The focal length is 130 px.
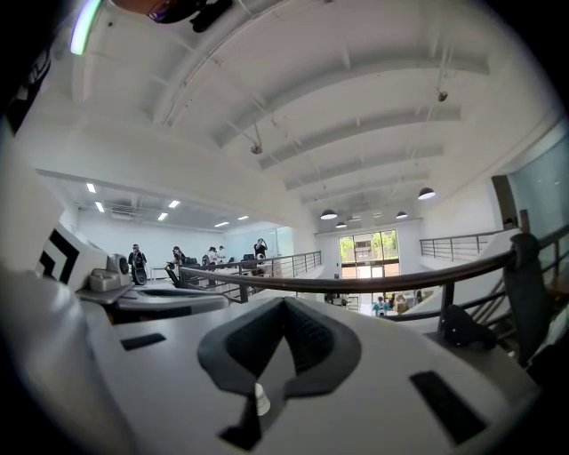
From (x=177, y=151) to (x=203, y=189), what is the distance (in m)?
0.864

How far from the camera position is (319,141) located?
2.908 m

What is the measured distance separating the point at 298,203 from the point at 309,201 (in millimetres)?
615

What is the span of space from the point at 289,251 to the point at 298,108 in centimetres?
490.5

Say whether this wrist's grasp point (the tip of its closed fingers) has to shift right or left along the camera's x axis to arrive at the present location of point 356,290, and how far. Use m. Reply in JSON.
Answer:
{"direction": "right", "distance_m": 0.389}

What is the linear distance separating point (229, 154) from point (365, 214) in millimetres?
6144

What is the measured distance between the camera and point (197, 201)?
2.159 metres

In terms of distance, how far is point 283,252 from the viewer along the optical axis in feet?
19.096

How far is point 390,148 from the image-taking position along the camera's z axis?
2.978m

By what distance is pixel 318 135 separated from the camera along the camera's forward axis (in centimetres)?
286.4

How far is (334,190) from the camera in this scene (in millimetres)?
5389

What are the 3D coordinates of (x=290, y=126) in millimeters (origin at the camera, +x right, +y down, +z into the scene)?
(89, -2313, 2534)

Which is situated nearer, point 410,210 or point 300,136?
point 300,136

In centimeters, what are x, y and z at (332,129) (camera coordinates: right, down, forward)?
(110.7, -241.9, 264.9)

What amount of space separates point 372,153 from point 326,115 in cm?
199.4

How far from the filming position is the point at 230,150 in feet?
9.250

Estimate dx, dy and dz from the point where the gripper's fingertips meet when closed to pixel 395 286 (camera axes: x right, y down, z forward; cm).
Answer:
(56.3, 23.0, 44.1)

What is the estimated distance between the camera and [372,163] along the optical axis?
3.570 m

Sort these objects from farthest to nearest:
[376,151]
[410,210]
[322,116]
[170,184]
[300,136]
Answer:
[410,210] → [376,151] → [300,136] → [322,116] → [170,184]

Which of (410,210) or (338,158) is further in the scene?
(410,210)

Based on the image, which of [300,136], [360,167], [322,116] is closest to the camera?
[322,116]

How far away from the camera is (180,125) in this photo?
5.720 feet

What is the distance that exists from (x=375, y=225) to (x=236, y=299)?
6.698 metres

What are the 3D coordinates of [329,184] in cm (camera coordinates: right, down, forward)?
(167.4, -181.7, 492.9)

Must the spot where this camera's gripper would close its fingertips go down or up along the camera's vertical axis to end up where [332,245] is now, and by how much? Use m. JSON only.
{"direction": "down", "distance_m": 0.702}

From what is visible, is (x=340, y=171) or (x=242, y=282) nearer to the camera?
(x=242, y=282)

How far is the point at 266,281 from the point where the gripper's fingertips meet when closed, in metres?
0.908
